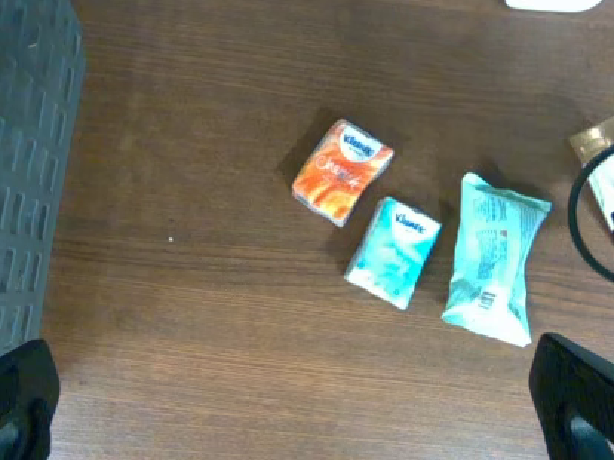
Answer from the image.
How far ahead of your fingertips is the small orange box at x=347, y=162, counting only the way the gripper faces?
Around 29.6 centimetres
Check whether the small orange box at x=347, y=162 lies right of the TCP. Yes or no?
Yes
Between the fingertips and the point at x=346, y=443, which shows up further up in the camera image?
The fingertips
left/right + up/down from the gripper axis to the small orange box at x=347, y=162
Right 4.0 centimetres, then down 7.9 centimetres
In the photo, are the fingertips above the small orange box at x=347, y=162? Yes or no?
No
